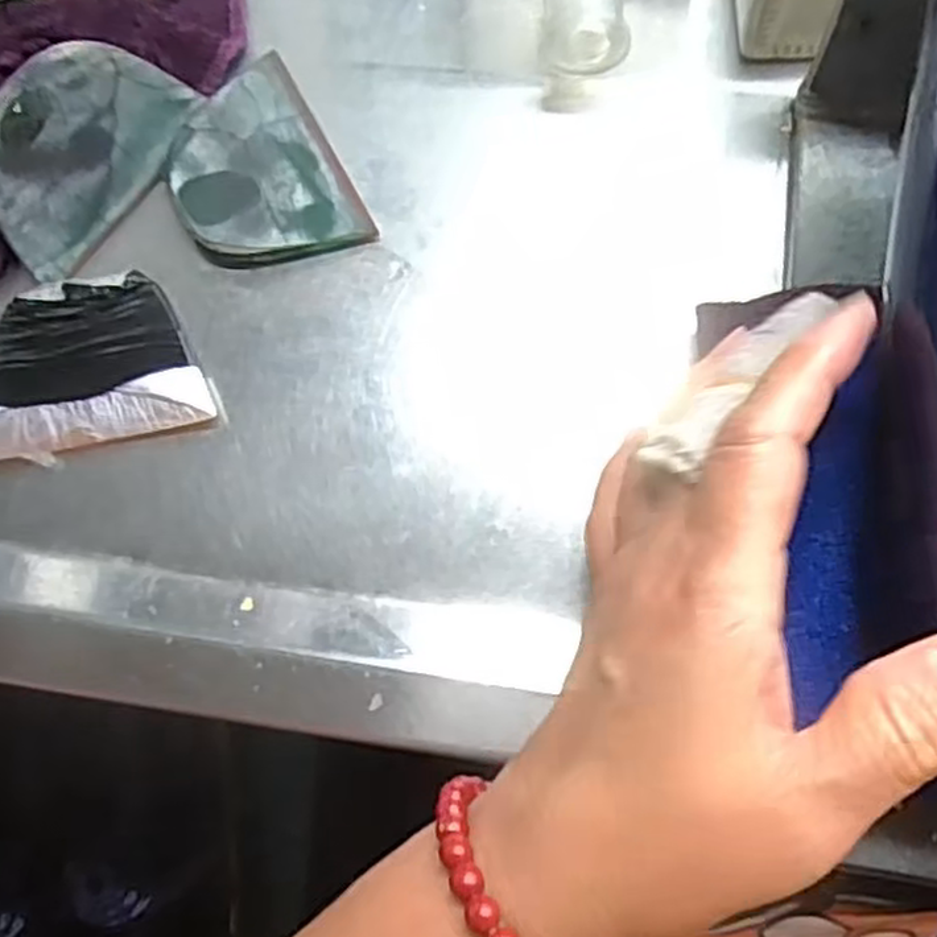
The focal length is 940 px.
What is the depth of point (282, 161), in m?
0.332
